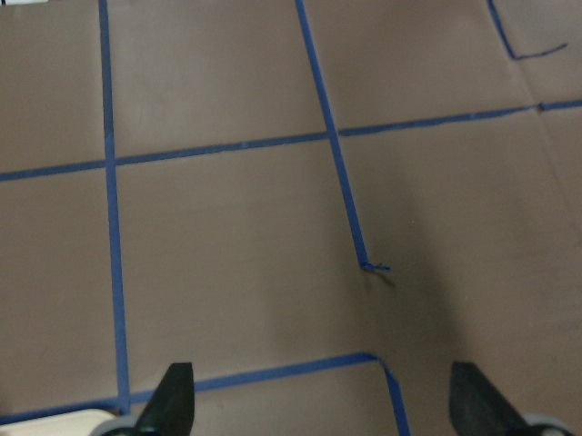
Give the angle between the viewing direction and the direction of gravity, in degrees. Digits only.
19
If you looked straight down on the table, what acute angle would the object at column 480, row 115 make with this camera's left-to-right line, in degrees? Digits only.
10
